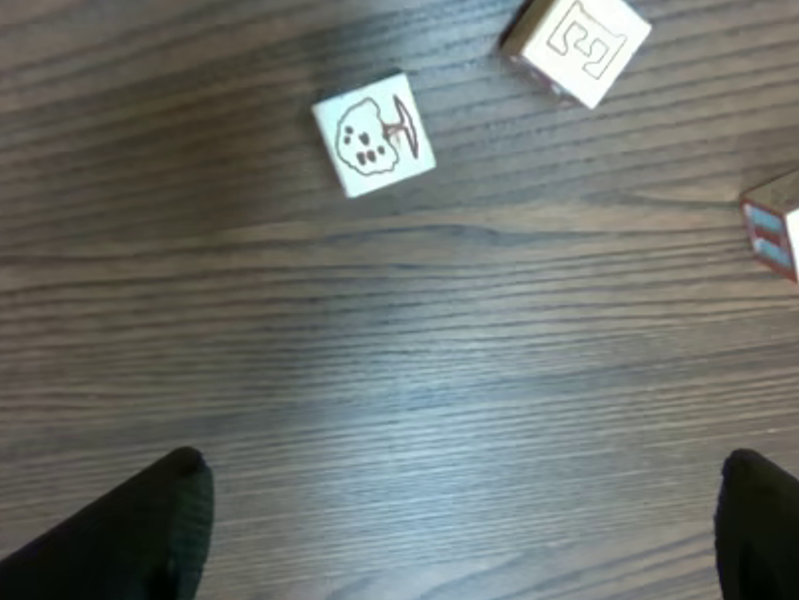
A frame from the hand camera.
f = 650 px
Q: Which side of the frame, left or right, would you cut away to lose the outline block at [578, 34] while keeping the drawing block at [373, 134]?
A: right
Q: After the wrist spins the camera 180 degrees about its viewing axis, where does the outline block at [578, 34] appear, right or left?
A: left
